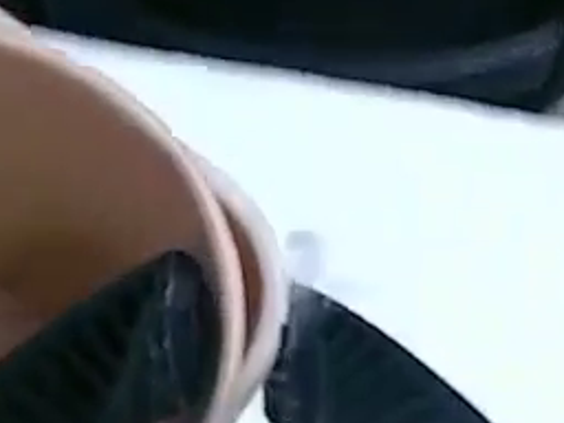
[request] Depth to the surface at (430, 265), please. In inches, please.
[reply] That's 11.5 inches.
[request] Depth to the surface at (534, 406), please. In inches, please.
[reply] That's 10.9 inches.
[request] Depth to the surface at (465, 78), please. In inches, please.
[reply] That's 26.3 inches.
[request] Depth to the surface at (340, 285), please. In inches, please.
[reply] That's 11.3 inches.
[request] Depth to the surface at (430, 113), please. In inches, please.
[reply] That's 12.6 inches.
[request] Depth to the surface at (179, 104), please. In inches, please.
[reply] That's 12.2 inches.
